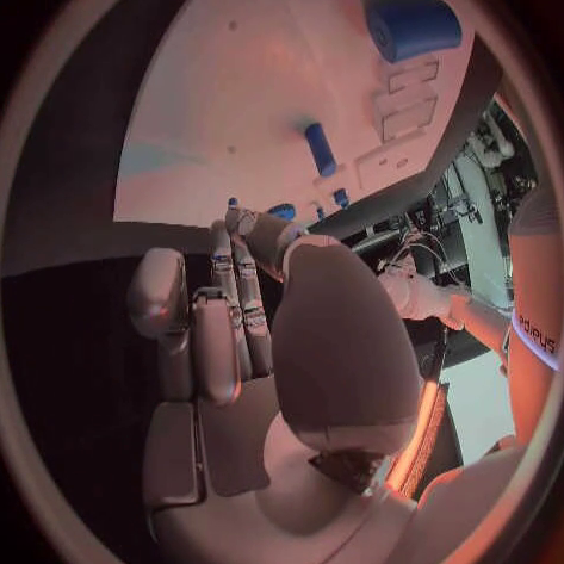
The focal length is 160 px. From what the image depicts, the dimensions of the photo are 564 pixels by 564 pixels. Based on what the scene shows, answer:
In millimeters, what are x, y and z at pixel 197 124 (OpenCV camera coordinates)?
(-59, -89, 82)

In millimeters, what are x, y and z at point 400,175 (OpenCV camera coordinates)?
(241, -173, 248)

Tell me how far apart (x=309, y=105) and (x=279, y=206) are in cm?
15.2

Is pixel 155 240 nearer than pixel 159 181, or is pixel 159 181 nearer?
pixel 159 181

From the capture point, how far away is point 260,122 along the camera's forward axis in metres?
0.103

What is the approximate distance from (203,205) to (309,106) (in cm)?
15.5

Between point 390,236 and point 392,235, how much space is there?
31 millimetres

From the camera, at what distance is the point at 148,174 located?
97 mm

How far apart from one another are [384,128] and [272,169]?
0.414 feet

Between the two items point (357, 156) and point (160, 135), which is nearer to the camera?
point (160, 135)

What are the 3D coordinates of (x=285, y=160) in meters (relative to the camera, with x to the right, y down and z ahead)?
(0.004, -0.106, 0.155)

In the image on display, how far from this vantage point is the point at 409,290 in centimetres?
33.7

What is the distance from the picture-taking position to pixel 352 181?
9.31 inches

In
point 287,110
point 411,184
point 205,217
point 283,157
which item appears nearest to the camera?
point 287,110

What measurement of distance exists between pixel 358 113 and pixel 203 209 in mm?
204

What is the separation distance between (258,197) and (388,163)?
210mm

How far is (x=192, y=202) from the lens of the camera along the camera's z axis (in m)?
0.168

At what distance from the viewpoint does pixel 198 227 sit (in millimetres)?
229

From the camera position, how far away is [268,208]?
249mm

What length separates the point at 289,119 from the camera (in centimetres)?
10.8

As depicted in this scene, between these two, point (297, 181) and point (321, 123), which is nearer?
point (321, 123)

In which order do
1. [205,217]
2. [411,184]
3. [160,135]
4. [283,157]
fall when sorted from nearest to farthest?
[160,135] → [283,157] → [205,217] → [411,184]

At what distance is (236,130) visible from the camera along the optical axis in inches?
4.01
